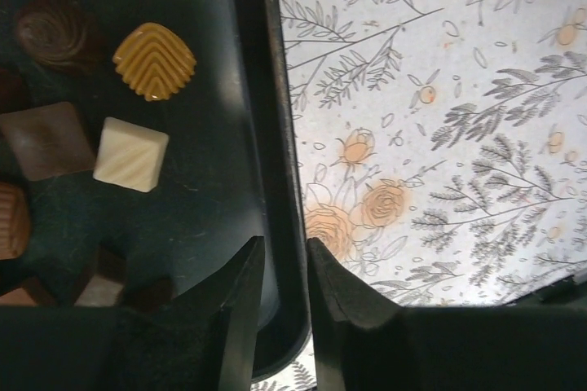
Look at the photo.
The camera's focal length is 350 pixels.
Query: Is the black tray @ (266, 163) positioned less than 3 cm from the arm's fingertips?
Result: No.
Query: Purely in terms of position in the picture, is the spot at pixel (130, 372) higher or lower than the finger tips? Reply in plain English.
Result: The spot at pixel (130, 372) is lower in the picture.
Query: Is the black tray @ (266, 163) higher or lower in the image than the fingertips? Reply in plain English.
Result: The black tray @ (266, 163) is higher in the image.
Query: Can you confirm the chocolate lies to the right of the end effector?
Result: No.
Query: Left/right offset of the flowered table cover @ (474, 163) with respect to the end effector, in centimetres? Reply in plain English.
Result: Approximately 11 cm right.
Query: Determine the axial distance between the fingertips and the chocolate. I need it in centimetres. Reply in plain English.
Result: Close to 3 cm.
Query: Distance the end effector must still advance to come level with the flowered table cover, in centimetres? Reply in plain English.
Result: Approximately 7 cm.
